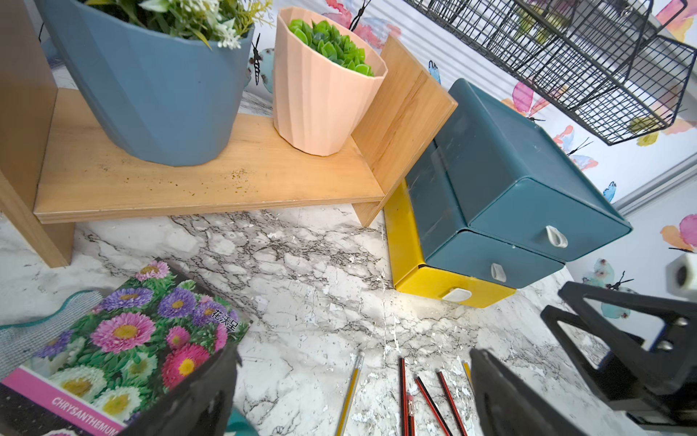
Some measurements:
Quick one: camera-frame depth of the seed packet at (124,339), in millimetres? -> 197
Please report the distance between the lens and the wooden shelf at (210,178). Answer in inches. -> 10.0
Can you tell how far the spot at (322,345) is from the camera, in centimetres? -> 28.1
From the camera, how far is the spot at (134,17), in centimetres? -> 15.7
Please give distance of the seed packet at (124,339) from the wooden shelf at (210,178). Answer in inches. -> 5.8
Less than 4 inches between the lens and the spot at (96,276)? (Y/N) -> N.
